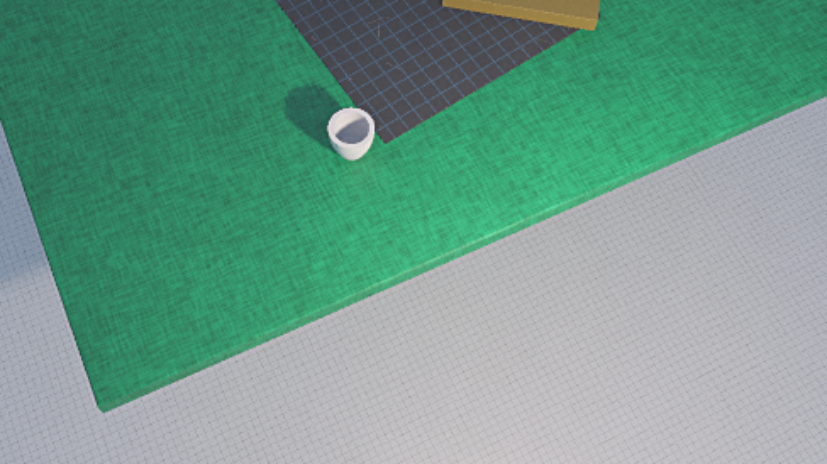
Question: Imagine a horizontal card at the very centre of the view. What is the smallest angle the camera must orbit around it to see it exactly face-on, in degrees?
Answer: roughly 23°

